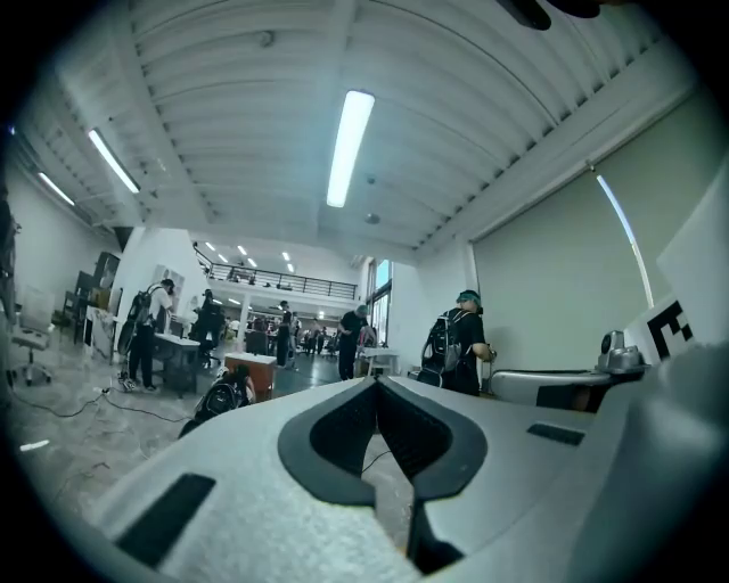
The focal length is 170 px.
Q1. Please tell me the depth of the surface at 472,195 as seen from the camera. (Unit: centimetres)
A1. 178.9 centimetres

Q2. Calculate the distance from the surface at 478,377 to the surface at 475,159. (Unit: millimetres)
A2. 2404 millimetres

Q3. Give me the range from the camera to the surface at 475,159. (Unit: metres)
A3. 1.329 metres

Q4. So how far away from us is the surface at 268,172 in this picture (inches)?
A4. 63.2 inches

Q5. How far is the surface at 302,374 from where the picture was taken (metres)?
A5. 3.295 metres

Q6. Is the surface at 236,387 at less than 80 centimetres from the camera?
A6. no

